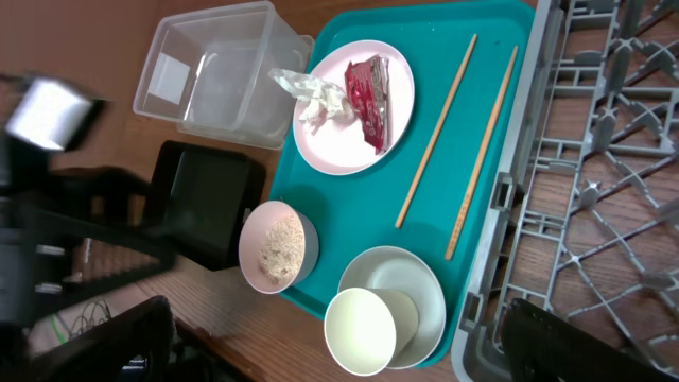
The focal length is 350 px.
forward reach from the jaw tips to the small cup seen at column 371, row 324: 6.5 inches.
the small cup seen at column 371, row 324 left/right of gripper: Right.
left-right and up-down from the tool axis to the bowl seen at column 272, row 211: Left by 3.6 inches; down by 6.1 inches.
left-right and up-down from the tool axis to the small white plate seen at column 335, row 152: Left by 0.1 inches; down by 3.1 inches.
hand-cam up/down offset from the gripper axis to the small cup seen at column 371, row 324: Down by 6.8 inches.
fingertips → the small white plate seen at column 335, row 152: 15.3 inches.
